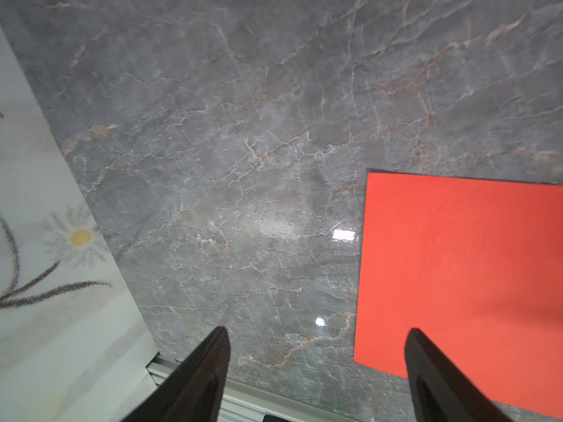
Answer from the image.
Operator: Are my finger tips less than 70 mm off from the red paper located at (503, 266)?
Robot: Nope
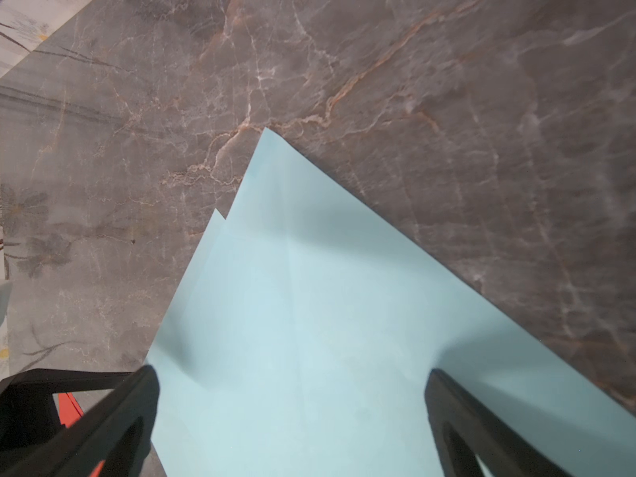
Operator: Are my finger tips less than 20 mm off from the light blue sheet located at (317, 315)?
Robot: Nope
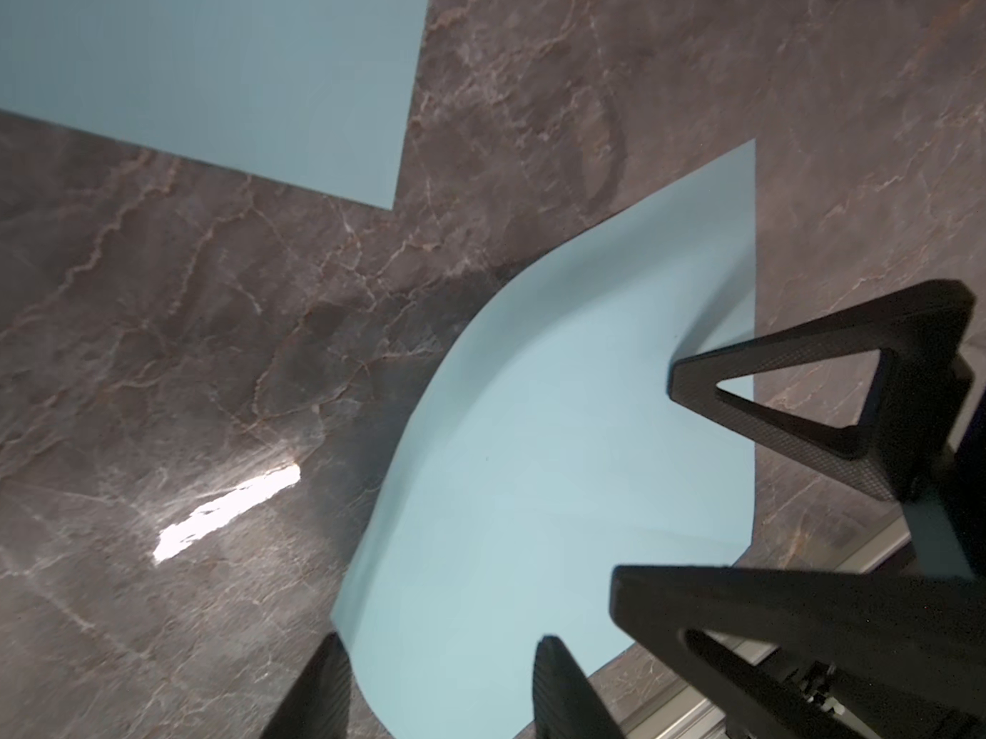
Operator: Are my finger tips less than 60 mm off from the light blue paper located at (554, 476)?
Robot: Nope
